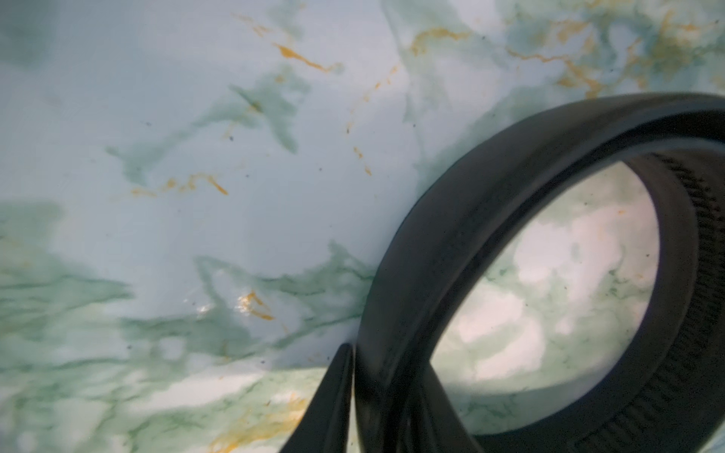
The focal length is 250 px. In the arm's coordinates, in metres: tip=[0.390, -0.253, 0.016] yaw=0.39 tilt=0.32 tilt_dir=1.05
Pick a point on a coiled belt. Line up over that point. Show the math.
Coiled belt: at (653, 408)
Spot straight below the gripper: (374, 356)
Error right in the picture ≈ 0.141 m
Error up in the picture ≈ -0.049 m
Picture right, in the arm's axes = (cos(yaw), sin(yaw)) = (cos(0.39), sin(0.39)) = (0.925, 0.380)
Picture up, in the arm's axes = (-sin(yaw), cos(yaw)) = (-0.380, 0.925)
Move = error right × picture right + error up × picture up = 0.141 × (0.925, 0.380) + (-0.049) × (-0.380, 0.925) = (0.149, 0.008) m
Target = tip + move = (0.390, -0.253) + (0.149, 0.008) = (0.539, -0.245) m
Length of the move = √(0.149² + 0.008²) = 0.149 m
Lined up before the move (within 0.02 m)? 0.149 ≥ 0.02, so no
